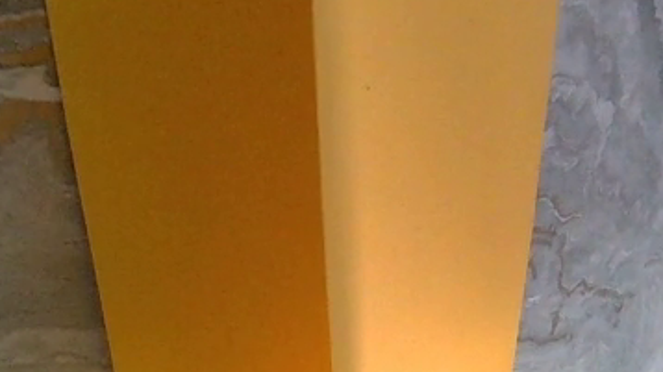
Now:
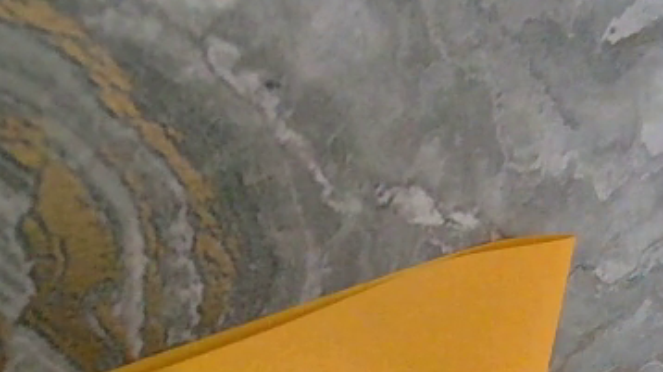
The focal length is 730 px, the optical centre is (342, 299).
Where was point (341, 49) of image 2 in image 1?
out of view
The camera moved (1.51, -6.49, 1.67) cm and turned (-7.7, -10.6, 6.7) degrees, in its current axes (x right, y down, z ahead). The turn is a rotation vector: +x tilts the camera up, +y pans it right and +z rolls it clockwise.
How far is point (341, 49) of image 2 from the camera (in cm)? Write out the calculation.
Match in image 1: out of view, so can't triangulate
Estimated depth ≈ 6.2 cm
